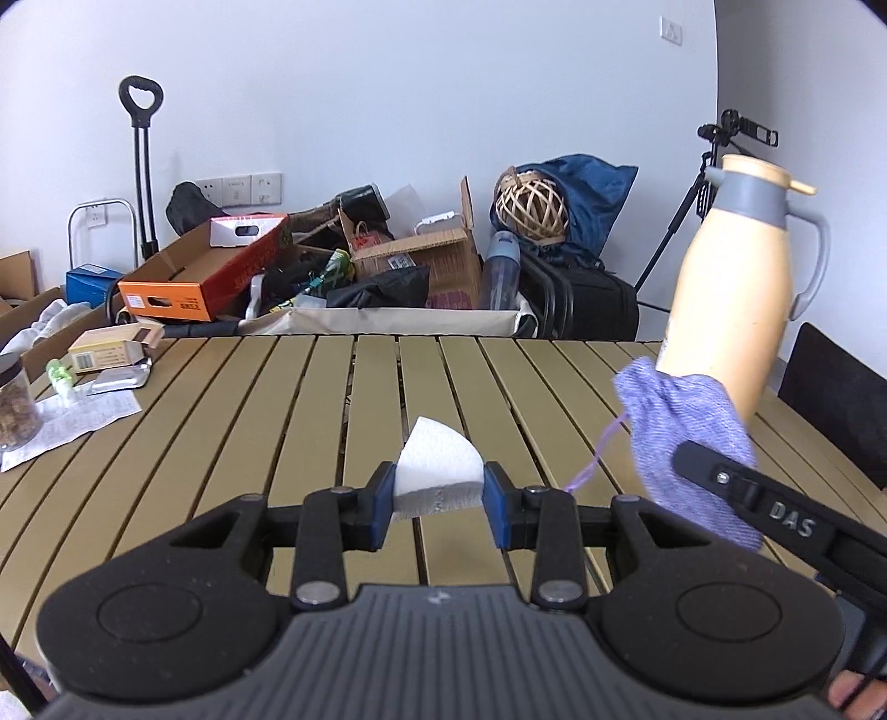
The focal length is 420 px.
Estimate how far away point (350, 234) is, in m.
0.815
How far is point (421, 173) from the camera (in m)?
1.021
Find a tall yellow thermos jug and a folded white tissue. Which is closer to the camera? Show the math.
Tall yellow thermos jug: at (738, 277), depth ≈ 31.7 cm
Folded white tissue: at (438, 468), depth ≈ 14.7 cm
Depths: 14.7 < 31.7
Answer: folded white tissue
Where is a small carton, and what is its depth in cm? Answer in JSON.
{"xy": [114, 346], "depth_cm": 44.9}
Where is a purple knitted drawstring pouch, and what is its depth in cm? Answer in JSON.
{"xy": [688, 432], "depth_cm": 18.8}
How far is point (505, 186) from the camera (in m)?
0.989
